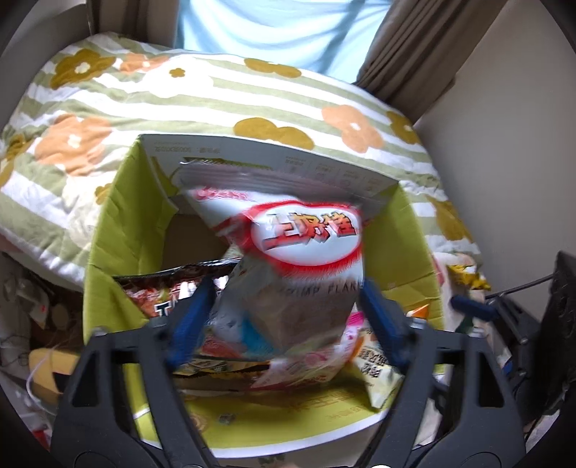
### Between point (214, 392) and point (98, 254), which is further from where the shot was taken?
point (214, 392)

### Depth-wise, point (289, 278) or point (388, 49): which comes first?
point (289, 278)

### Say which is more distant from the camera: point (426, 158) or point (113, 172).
point (426, 158)

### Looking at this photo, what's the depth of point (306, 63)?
~109.3 centimeters

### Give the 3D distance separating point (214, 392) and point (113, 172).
~53.3 centimeters

